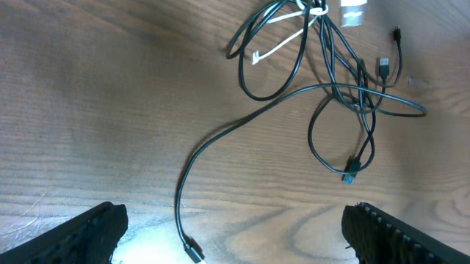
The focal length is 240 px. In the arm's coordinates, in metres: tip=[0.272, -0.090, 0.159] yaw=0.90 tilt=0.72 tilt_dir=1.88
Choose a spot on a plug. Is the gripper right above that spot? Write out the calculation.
Plug: at (353, 166)
Going straight down, the gripper lands at: (163, 183)
Error right in the image ≈ 0.278 m
Error up in the image ≈ 0.019 m
Image right, in the arm's axes = (cos(yaw), sin(yaw)) = (cos(0.90), sin(0.90)) = (0.622, 0.783)
Image up, in the arm's axes = (-sin(yaw), cos(yaw)) = (-0.783, 0.622)
Move = error right × image right + error up × image up = 0.278 × (0.622, 0.783) + 0.019 × (-0.783, 0.622) = (0.158, 0.229) m
Target = tip + move = (0.272, -0.090) + (0.158, 0.229) = (0.430, 0.139) m
Distance to move = √(0.158² + 0.229²) = 0.278 m
Lined up (within 0.02 m)? 0.278 ≥ 0.02, so no
